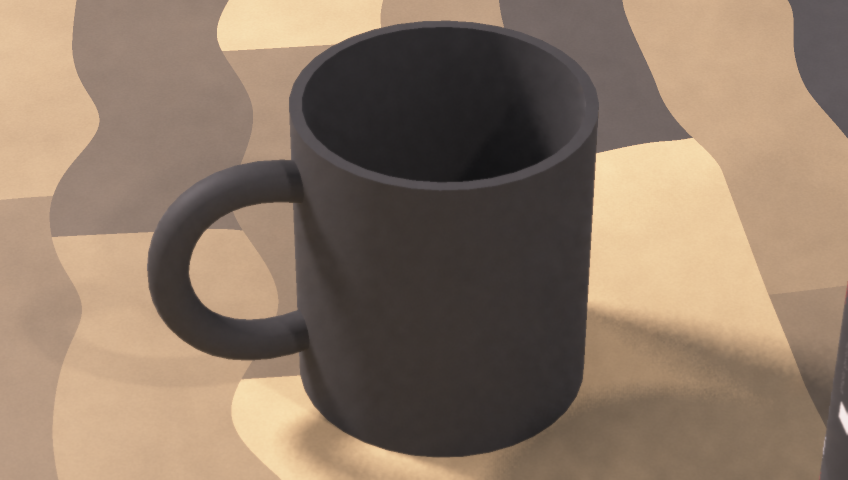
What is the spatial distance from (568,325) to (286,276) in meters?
0.094

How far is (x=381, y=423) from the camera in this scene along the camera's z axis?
21.13 inches

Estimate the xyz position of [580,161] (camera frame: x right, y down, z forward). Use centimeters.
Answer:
(3.6, -1.8, 50.9)

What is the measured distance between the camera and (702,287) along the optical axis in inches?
23.34

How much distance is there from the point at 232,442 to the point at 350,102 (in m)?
0.088

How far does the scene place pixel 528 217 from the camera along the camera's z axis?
1.651 ft

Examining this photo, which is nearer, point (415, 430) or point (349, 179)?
point (349, 179)

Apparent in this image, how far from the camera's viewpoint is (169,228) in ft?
1.685

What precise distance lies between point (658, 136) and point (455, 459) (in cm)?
15.1

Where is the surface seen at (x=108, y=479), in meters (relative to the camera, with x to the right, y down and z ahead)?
(-0.075, 0.057, 0.533)

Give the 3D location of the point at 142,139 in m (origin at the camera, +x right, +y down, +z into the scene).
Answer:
(-0.081, -0.029, 0.649)

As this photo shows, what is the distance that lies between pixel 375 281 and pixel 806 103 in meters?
0.203

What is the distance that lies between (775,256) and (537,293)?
4.32 inches

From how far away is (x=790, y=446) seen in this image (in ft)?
1.780

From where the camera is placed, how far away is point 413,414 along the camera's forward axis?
0.532 meters

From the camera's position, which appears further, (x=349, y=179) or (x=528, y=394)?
(x=528, y=394)

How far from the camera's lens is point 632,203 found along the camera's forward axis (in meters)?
0.623

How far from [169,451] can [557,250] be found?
0.351 feet

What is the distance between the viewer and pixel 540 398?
539 millimetres

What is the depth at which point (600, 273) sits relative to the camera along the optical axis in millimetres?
598
